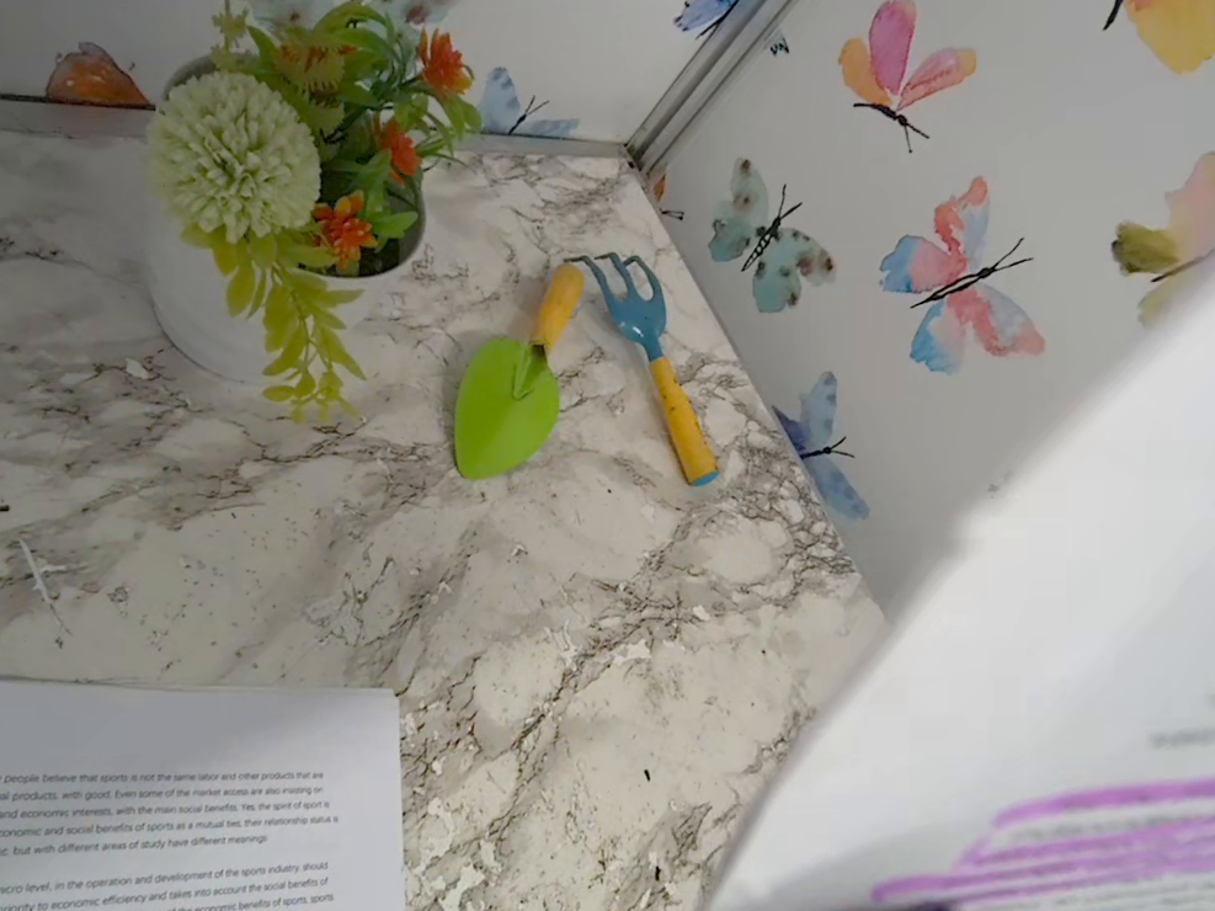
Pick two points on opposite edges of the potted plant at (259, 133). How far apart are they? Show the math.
Actual span ~ 12.5 cm
Edges: (168, 90), (421, 211)
Apparent span = sqrt((421 - 168)**2 + (211 - 90)**2) = 280 px
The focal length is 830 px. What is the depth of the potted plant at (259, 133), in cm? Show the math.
Distance from the camera = focal length * actual span / apparent span = 830 * 12.5 / 280 = 37.1 cm
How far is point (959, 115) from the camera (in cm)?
70.5
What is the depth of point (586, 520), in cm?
58.2
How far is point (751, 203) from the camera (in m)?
0.85
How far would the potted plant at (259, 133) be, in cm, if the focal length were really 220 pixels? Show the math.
Distance from the camera = focal length * actual span / apparent span = 220 * 12.5 / 280 = 9.8 cm
